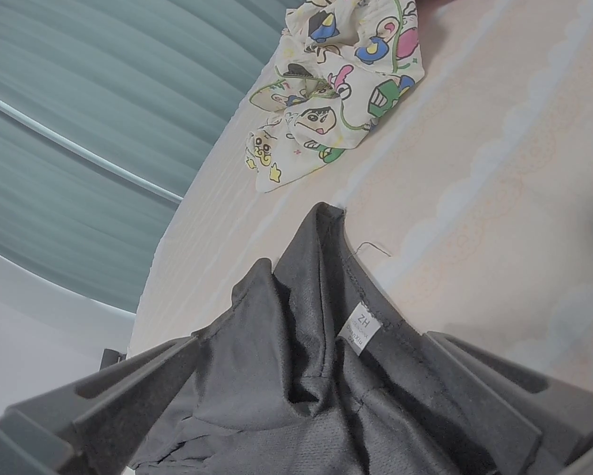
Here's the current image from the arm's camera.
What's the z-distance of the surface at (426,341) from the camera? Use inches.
3.4 inches.
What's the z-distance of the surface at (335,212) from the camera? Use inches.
6.9 inches.
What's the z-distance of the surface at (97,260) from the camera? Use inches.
68.4 inches.
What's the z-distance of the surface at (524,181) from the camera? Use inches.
3.3 inches.
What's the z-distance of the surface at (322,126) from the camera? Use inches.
8.3 inches.
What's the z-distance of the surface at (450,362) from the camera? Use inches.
2.7 inches.
